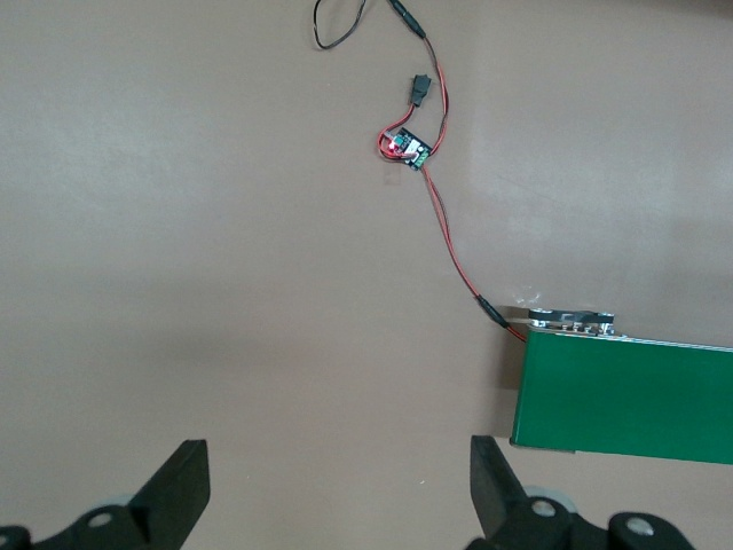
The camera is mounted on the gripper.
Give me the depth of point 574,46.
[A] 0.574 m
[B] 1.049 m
[A] 0.574 m

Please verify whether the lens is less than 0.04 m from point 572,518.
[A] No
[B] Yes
[A] No

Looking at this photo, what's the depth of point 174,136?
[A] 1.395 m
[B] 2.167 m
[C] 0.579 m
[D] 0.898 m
[C] 0.579 m

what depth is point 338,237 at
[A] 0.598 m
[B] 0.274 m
[A] 0.598 m

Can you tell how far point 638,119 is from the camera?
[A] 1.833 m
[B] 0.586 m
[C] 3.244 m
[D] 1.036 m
[B] 0.586 m

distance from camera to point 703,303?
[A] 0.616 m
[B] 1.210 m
[A] 0.616 m

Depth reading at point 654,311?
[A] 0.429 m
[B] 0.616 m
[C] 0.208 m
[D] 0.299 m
[B] 0.616 m

